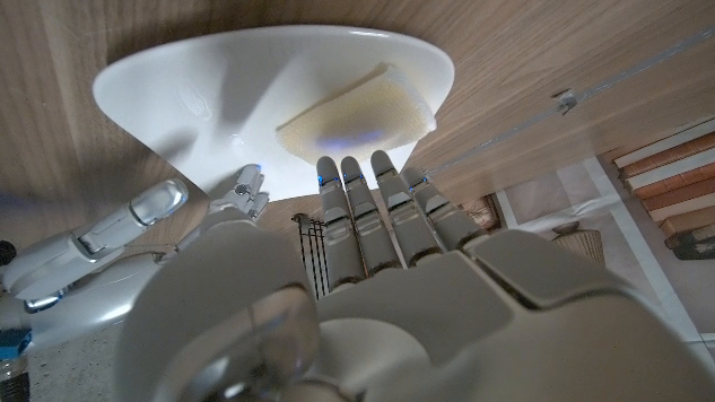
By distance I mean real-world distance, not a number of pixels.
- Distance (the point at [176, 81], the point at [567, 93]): 30.9 centimeters.
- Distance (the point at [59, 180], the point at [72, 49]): 16.3 centimeters.
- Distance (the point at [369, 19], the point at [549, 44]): 13.4 centimeters.
